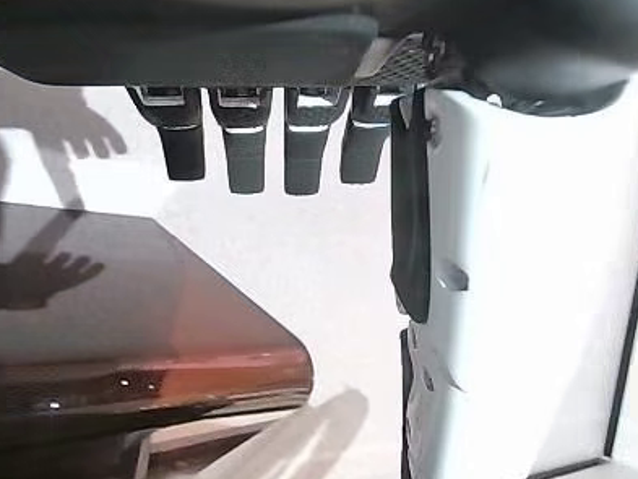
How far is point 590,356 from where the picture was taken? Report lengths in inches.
57.8
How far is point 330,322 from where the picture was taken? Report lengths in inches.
34.8
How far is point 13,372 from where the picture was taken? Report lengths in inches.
10.8
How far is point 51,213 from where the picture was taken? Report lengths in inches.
22.1
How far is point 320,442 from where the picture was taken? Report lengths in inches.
35.4
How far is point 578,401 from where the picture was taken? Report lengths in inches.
57.5
